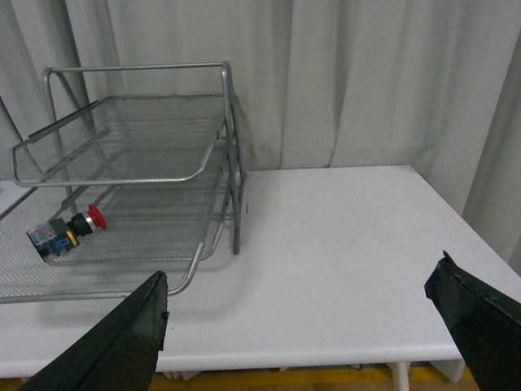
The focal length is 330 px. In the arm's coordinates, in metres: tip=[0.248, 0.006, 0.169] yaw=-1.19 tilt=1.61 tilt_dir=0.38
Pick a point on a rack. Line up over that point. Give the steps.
Rack: pixel (232, 163)
Spot straight below the gripper: below the picture
Offset right in the picture ≈ -0.057 m
Offset up in the picture ≈ 0.389 m
Picture right, in the arm's axes = (cos(yaw), sin(yaw)) = (cos(-1.19), sin(-1.19)) = (0.372, -0.928)
Picture up, in the arm's axes = (-sin(yaw), cos(yaw)) = (0.928, 0.372)
Move = offset right · picture right + offset up · picture up = -0.057 · (0.372, -0.928) + 0.389 · (0.928, 0.372) = (0.340, 0.198) m
Target = tip + move = (0.248, 0.006) + (0.340, 0.198) = (0.588, 0.204) m
Length of the move = √(0.340² + 0.198²) = 0.393 m
Lined up before moving (within 0.02 m)? 0.393 ≥ 0.02, so no
